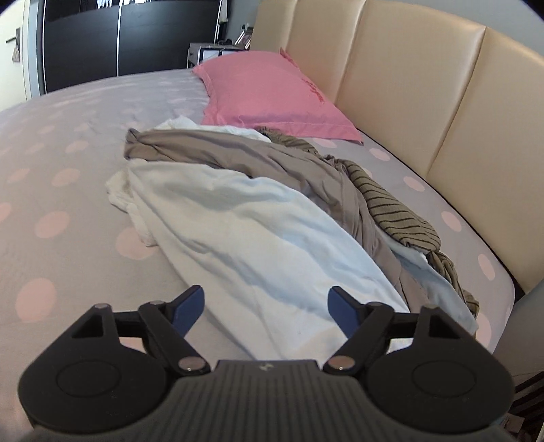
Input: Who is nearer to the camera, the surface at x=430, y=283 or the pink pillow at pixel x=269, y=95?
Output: The surface at x=430, y=283.
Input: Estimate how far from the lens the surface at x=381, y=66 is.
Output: 26.2 inches.
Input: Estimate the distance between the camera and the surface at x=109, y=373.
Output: 1.8 inches.
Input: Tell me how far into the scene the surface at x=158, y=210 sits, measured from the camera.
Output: 12.7 inches.
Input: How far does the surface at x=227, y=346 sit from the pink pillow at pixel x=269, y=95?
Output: 26.4 inches.
